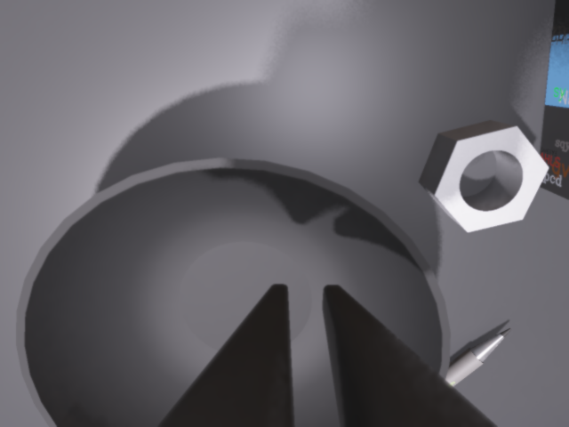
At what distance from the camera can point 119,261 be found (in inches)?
6.68

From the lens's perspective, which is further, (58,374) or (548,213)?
(548,213)

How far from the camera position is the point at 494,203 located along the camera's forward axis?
0.165 metres

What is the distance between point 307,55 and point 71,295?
0.135 metres

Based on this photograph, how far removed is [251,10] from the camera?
15.3 cm

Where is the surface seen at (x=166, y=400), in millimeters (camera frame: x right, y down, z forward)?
(-58, 91, 194)

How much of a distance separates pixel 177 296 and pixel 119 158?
6.9cm

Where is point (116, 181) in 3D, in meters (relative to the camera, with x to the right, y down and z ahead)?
(-0.074, -0.014, 0.175)

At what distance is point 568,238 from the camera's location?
0.187 metres

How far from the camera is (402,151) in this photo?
0.565ft

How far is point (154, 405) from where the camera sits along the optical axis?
0.191 m

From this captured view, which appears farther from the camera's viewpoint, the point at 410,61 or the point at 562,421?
the point at 562,421

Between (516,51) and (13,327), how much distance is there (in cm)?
26.3

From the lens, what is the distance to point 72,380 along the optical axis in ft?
0.549

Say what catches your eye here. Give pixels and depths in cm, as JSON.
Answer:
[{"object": "nut", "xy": [505, 183], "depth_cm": 16.7}, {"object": "bowl", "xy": [197, 278], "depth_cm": 18.8}]

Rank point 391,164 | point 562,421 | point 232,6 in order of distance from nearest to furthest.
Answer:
point 232,6, point 391,164, point 562,421

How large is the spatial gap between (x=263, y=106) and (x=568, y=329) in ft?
0.625

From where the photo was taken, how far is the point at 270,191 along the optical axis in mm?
158
